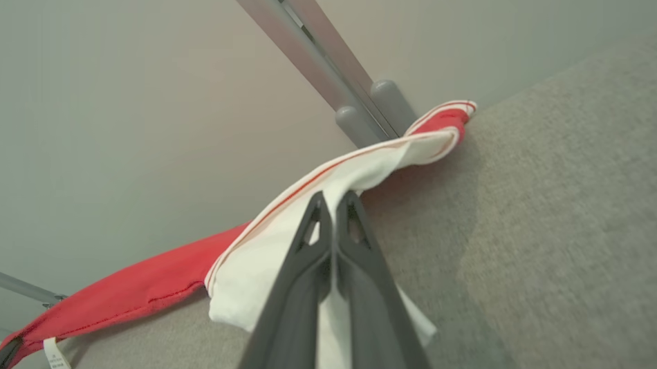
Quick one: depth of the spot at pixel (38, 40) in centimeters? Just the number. 44.6
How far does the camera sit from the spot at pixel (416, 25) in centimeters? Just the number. 45.0
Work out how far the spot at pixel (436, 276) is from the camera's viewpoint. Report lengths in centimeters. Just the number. 14.4
